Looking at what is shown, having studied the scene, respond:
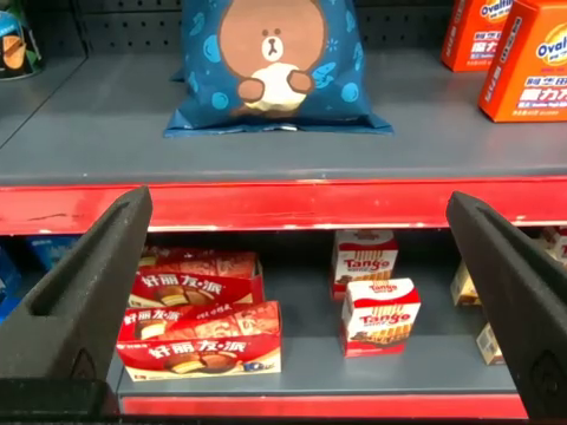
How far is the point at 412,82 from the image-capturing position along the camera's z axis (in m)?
0.46

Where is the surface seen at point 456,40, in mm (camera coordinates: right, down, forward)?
(210, -209, 466)

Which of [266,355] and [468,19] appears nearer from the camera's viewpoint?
[468,19]

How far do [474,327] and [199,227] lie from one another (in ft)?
1.82

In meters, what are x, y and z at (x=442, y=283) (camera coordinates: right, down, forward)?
(0.296, 0.133, 0.719)

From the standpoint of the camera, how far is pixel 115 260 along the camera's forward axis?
9.2 centimetres

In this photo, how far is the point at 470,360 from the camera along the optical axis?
0.62m

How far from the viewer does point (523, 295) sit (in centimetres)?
8.6

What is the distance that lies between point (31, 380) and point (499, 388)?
0.70 m

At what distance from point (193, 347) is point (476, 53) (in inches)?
21.21

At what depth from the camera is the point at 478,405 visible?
59.0 centimetres

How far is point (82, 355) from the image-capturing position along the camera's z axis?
2.98 inches

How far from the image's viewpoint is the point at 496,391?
1.928ft

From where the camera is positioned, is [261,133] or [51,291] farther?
[261,133]

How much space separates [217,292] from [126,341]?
0.15m

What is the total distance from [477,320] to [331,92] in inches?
20.95

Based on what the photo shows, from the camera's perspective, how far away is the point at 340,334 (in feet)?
2.12

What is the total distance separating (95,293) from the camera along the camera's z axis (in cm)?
8.2

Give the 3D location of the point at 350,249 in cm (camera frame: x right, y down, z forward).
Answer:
(10.5, 5.8, 60.6)

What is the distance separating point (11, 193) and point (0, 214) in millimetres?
22

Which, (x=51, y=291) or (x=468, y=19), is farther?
(x=468, y=19)

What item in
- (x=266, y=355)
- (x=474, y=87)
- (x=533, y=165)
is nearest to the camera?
(x=533, y=165)

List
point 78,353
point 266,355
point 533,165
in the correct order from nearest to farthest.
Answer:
point 78,353
point 533,165
point 266,355
